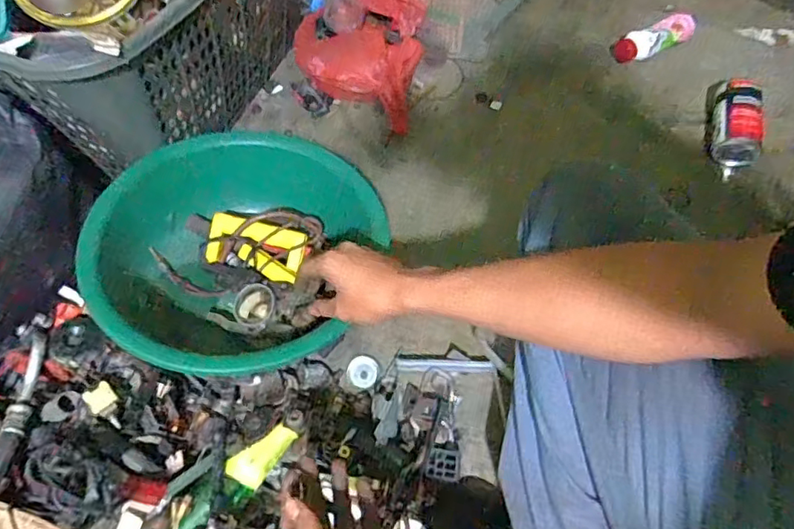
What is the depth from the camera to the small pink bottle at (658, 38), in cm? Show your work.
Opposite edges: (612, 58), (695, 21)
True span across the view ≈ 16.2 cm
Apparent span = sqrt((695 - 612)^2 + (58 - 21)^2) = 91 px
Focal length ≈ 550 px
Distance = focal length * true span / apparent span = 550 * 16.2 / 91 = 97.9 cm
